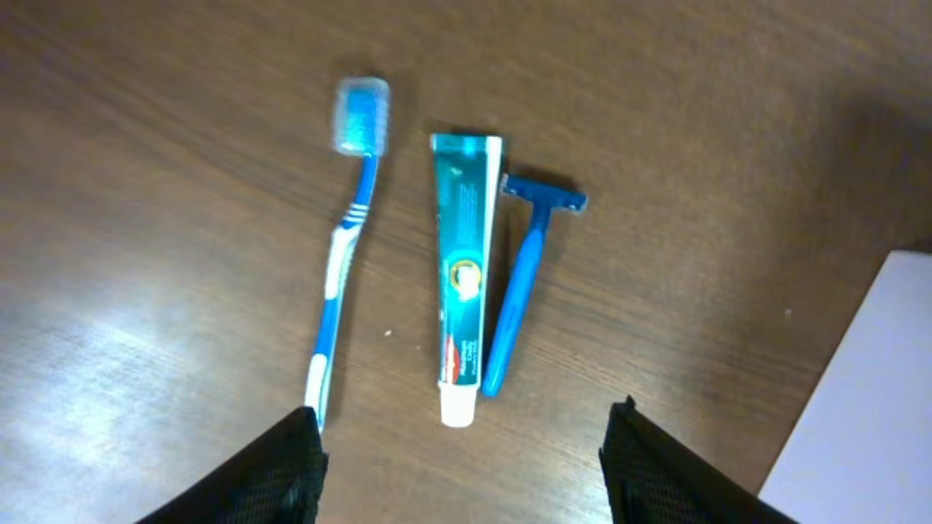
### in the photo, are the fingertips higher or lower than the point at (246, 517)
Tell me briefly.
The fingertips are higher in the photo.

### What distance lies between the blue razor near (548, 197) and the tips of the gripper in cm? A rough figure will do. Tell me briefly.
It measures 16 centimeters.

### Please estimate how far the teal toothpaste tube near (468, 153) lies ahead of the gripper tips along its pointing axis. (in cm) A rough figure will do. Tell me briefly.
Looks like 16 centimeters.

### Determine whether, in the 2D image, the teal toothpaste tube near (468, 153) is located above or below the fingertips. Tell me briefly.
In the 2D image, the teal toothpaste tube near (468, 153) is above the fingertips.

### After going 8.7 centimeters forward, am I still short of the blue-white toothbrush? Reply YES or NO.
YES

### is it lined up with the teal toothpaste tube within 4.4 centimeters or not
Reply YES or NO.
YES

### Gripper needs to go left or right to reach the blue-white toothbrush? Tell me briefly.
Left, that's it.

